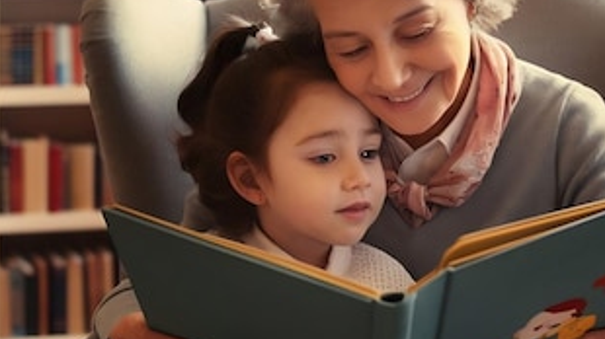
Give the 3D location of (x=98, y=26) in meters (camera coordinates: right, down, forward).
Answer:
(-0.26, -0.18, 2.30)

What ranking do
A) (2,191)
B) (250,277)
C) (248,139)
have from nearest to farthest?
1. (250,277)
2. (248,139)
3. (2,191)

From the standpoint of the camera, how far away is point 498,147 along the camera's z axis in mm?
2098

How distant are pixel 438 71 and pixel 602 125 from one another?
0.23 metres

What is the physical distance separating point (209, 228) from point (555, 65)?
59cm

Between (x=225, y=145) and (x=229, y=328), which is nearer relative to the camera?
(x=229, y=328)

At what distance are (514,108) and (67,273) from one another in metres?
2.15

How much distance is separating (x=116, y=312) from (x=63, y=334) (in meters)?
2.07

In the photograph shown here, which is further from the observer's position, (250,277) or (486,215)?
(486,215)

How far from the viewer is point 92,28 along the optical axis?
2305 millimetres

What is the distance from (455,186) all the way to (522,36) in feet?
1.44

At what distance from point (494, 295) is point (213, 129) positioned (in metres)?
0.52

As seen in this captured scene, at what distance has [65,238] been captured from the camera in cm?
428

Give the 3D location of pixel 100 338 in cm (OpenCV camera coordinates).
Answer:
(-23, 19, 206)

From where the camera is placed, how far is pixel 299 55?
2013mm

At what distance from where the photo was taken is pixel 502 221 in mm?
2082

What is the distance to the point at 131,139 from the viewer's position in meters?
2.31

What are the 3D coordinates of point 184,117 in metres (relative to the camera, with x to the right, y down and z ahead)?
(-0.14, -0.06, 2.11)

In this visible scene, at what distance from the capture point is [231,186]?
205cm

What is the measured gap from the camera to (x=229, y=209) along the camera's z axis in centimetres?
206

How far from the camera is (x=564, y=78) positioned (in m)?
2.19

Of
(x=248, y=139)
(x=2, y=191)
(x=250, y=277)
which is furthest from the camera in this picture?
(x=2, y=191)

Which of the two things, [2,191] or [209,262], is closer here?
[209,262]
